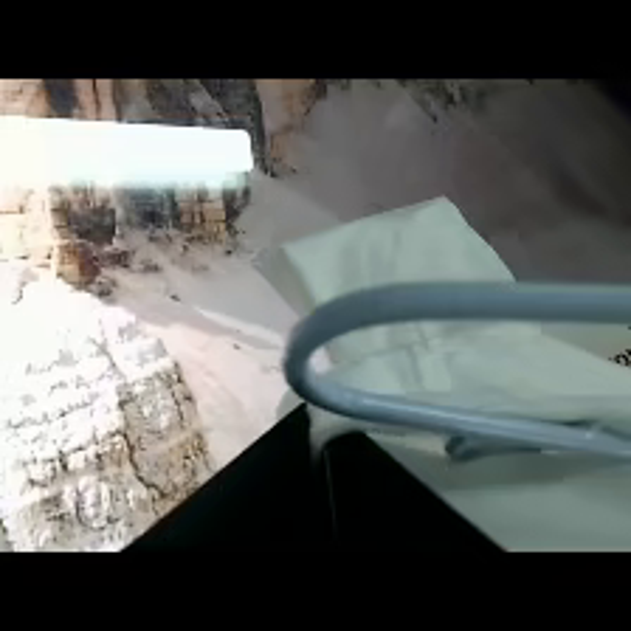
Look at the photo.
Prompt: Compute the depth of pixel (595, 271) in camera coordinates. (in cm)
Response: 72.4

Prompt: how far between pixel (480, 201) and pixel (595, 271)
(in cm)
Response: 17.1

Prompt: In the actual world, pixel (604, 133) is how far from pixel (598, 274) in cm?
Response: 16.4

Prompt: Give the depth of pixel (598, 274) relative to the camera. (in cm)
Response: 72.5

